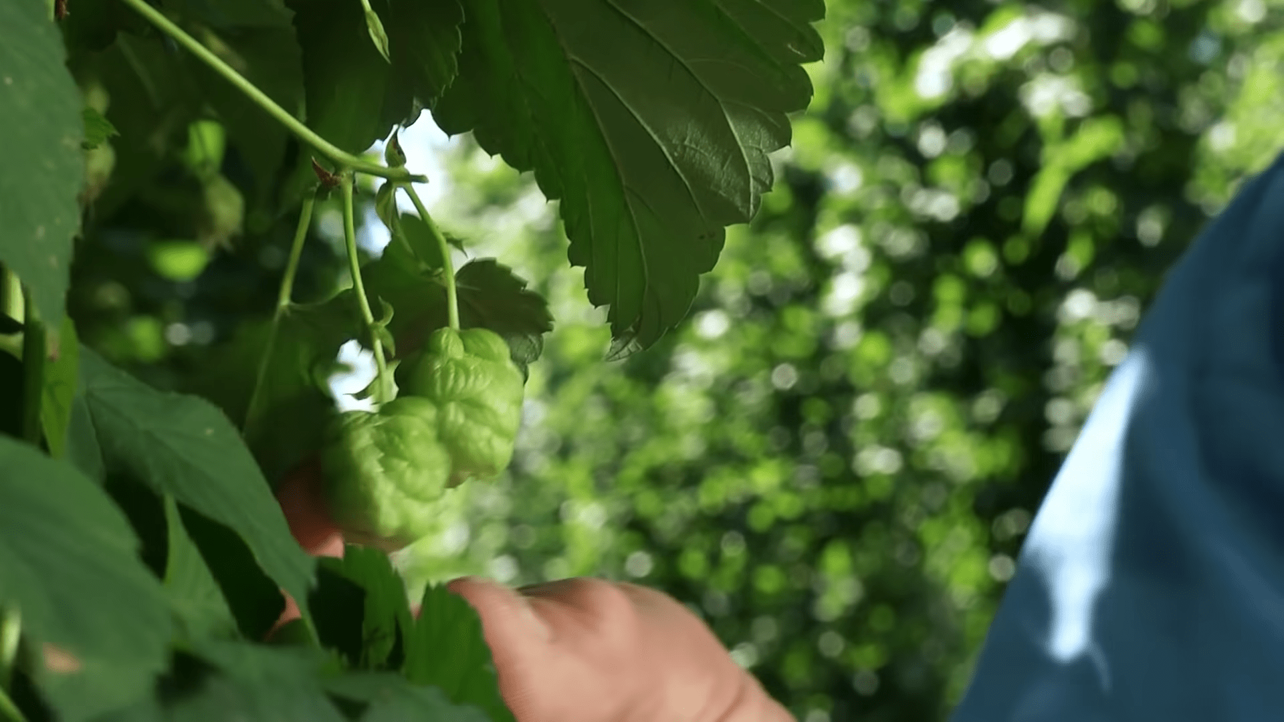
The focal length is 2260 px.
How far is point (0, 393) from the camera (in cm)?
42.0
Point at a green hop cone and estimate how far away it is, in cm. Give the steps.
Location: (469, 398)
Edges: (447, 329), (493, 476)
Span in pixels = √((493 − 447)² + (476 − 329)²) = 154 px
Physical span ≈ 3.6 cm
Distance from the camera = focal length × physical span ÷ span in pixels = 2260 × 3.6 ÷ 154 = 52.8 cm
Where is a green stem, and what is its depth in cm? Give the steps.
Location: (280, 310)
Edges: (244, 436), (319, 189)
Span in pixels = √((319 − 244)² + (436 − 189)²) = 258 px
Physical span ≈ 6.5 cm
Distance from the camera = focal length × physical span ÷ span in pixels = 2260 × 6.5 ÷ 258 = 56.9 cm
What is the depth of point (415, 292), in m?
0.57
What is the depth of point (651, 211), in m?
0.53
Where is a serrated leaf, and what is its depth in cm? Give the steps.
Location: (192, 462)
Edges: (81, 362), (312, 573)
Span in pixels = √((312 − 81)² + (573 − 362)²) = 313 px
Physical span ≈ 5.8 cm
Distance from the camera = focal length × physical span ÷ span in pixels = 2260 × 5.8 ÷ 313 = 41.9 cm
